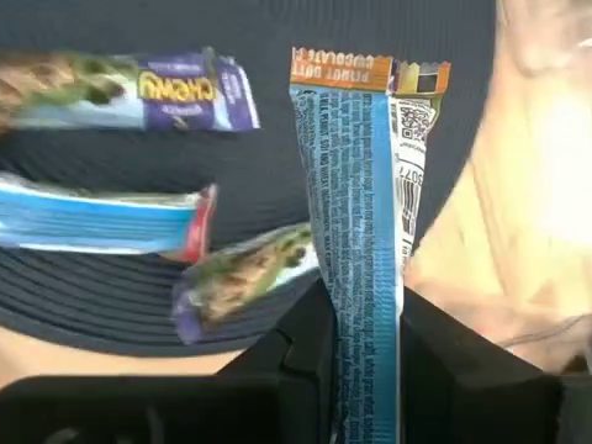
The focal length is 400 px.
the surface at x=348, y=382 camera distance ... 8 cm
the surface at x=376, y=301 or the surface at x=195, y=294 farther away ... The surface at x=195, y=294
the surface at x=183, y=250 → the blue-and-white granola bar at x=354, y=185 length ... 12 cm
